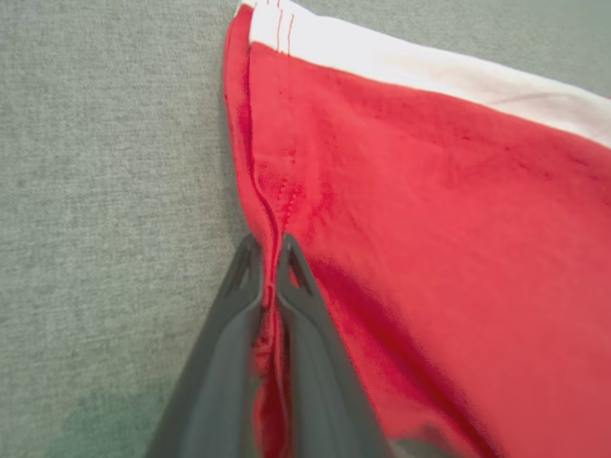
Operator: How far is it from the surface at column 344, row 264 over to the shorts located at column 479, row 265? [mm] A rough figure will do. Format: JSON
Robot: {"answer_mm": 54}
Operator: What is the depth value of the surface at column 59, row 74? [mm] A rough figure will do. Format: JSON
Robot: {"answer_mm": 110}
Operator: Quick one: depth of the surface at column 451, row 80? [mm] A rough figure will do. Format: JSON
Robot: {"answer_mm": 155}
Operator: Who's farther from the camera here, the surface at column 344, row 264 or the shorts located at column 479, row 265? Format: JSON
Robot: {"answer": "shorts located at column 479, row 265"}
